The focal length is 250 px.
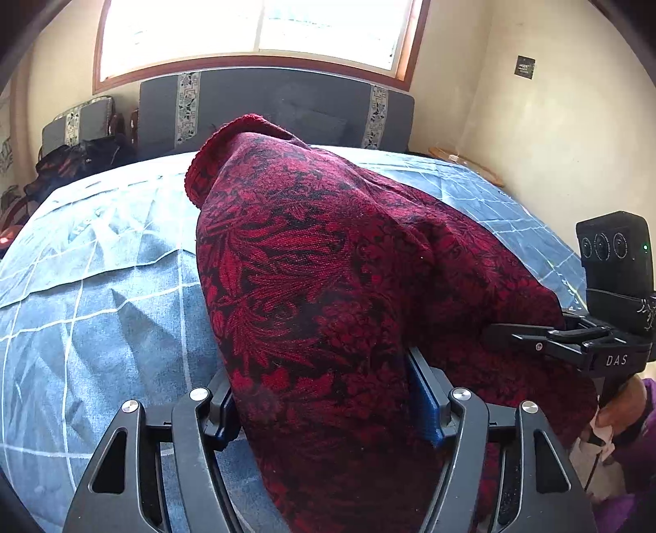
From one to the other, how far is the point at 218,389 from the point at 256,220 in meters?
0.064

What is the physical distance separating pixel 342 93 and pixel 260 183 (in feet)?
4.648

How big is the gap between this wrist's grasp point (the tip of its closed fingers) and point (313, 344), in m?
0.052

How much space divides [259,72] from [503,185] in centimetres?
168.4

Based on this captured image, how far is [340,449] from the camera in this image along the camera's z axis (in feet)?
0.244

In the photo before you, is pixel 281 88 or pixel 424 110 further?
pixel 424 110

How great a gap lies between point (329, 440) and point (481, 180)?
0.831m

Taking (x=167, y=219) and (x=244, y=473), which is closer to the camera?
(x=244, y=473)

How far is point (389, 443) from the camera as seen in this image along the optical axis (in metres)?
0.080

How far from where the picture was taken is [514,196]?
135.4 cm

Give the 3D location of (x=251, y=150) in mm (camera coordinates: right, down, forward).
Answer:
(-38, -62, 109)

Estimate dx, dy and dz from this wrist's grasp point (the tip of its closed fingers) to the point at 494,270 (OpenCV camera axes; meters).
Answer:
(0.104, -0.038, 0.002)

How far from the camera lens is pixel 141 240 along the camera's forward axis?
20.9cm

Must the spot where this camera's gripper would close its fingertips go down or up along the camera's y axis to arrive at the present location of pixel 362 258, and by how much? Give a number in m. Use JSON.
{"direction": "up", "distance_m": 0.041}

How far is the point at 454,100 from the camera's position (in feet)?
4.796

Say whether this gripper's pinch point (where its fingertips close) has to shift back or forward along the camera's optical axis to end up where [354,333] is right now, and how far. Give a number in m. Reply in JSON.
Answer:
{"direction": "back", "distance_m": 0.047}

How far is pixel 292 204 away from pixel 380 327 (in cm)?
5.6

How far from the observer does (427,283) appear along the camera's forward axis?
127 millimetres

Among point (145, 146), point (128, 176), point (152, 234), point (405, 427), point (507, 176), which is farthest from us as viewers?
point (507, 176)

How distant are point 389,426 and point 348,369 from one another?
0.030 metres

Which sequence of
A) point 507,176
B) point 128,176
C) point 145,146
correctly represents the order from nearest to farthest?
point 128,176 → point 145,146 → point 507,176

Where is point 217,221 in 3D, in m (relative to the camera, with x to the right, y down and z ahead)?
(-0.045, -0.022, 0.092)

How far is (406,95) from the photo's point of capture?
4.039 feet

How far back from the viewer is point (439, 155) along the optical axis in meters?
1.278

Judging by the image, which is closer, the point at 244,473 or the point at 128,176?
the point at 244,473

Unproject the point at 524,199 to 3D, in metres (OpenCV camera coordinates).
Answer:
(1.342, -0.521, 1.287)

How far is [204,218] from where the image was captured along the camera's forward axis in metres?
0.096
